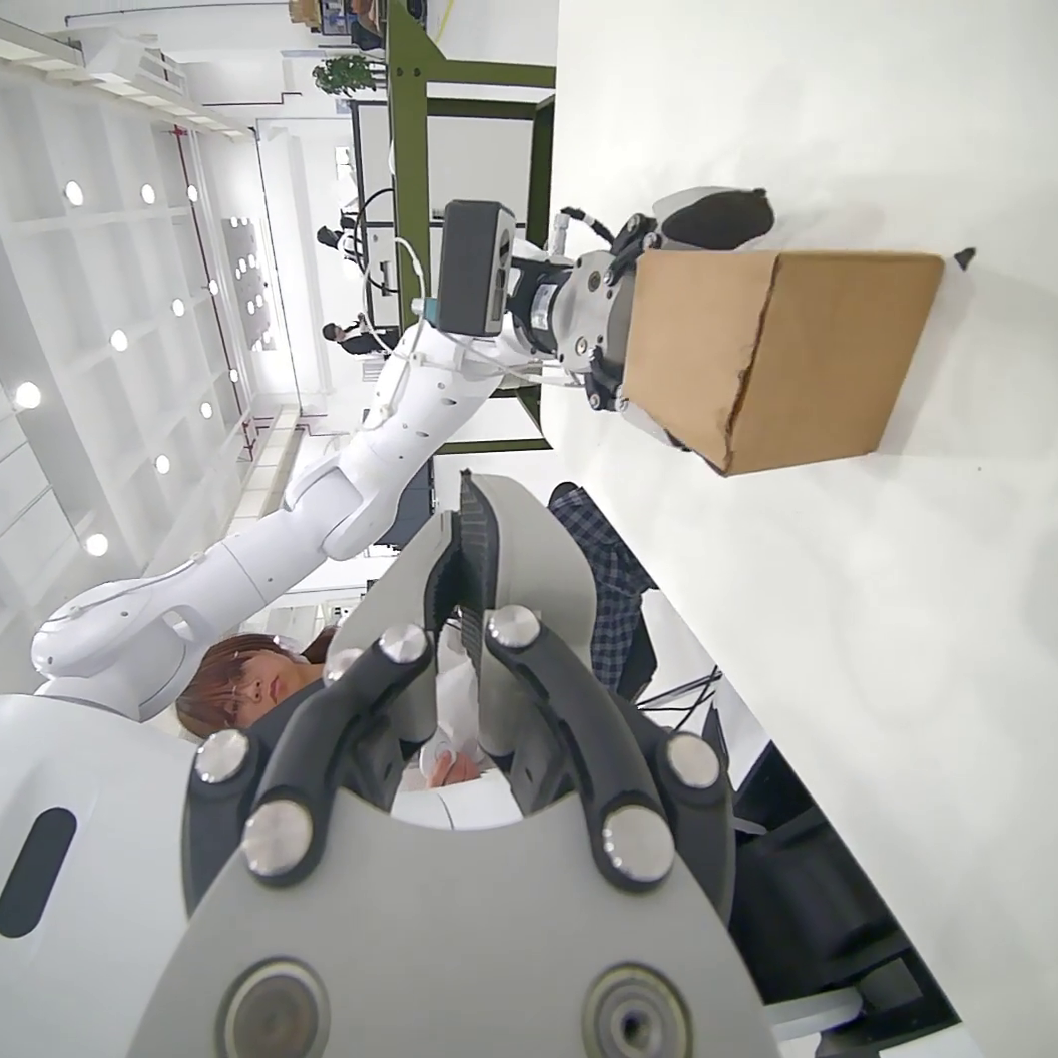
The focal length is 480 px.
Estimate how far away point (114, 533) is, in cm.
458.9
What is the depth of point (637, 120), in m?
0.36
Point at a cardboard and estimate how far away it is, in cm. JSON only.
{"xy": [766, 362], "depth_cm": 16.8}
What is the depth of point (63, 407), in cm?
407.6
